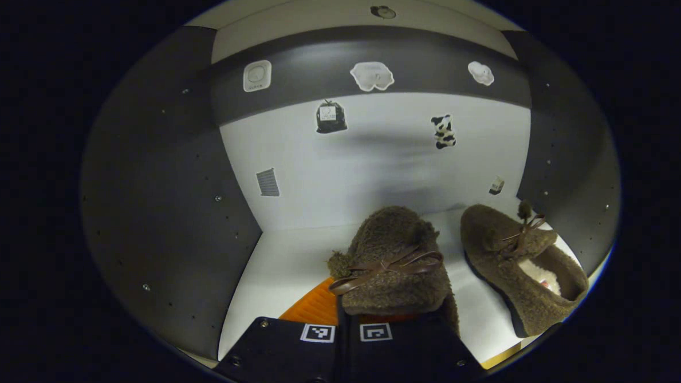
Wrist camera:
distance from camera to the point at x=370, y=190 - 0.248 m.
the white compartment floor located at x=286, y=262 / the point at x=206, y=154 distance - 0.192 m.
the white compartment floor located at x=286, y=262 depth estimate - 0.227 m.
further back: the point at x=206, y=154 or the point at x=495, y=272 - The point at x=206, y=154.
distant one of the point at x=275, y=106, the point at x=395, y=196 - The point at x=395, y=196.
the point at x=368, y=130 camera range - 0.205 m.
